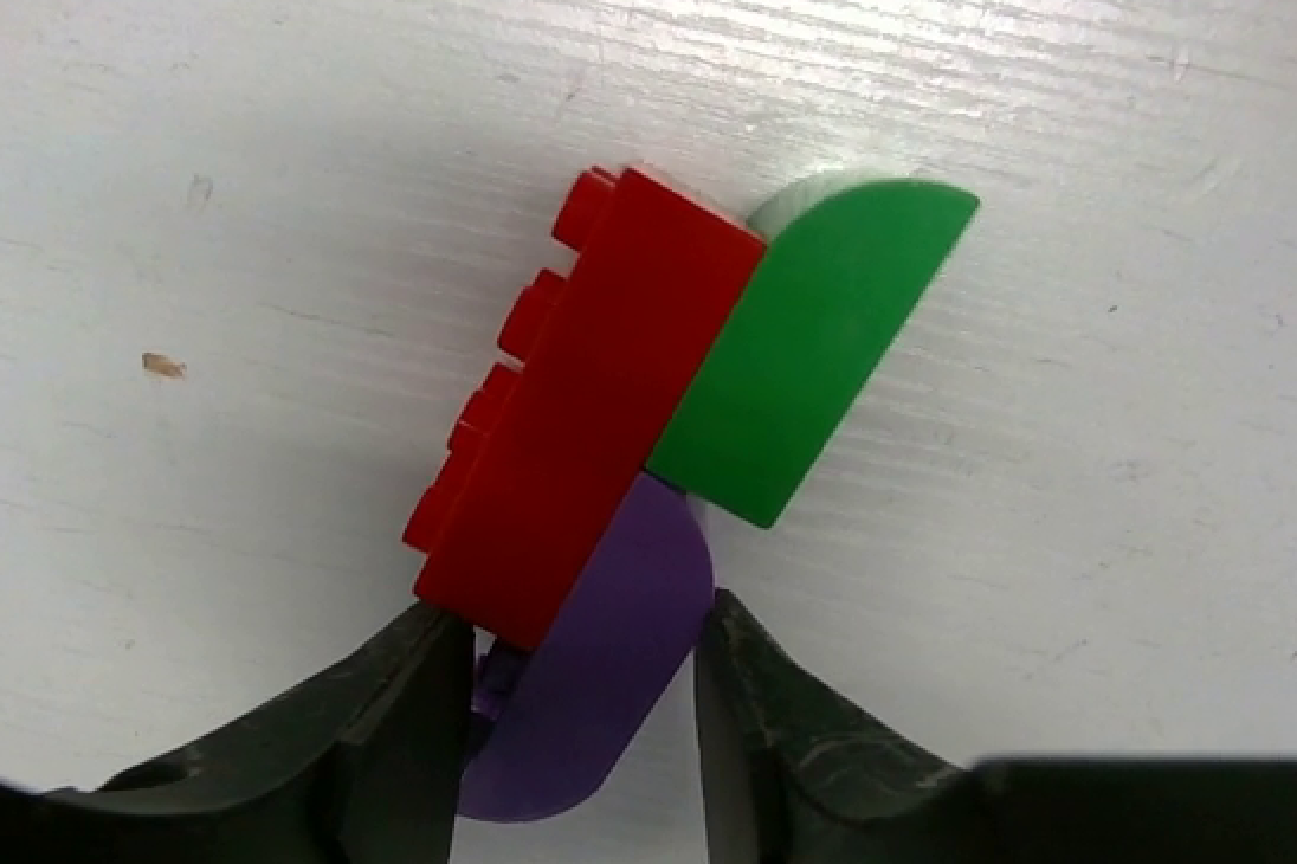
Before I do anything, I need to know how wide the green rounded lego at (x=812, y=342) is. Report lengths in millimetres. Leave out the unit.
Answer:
21
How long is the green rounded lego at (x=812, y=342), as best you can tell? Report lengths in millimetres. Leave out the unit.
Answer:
47
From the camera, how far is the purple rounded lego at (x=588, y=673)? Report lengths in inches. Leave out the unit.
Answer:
5.4
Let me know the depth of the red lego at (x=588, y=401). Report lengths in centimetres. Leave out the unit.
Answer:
12.3
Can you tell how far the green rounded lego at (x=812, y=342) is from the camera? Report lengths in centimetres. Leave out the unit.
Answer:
12.1
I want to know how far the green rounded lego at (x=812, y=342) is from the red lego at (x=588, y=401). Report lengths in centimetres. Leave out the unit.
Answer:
3.0
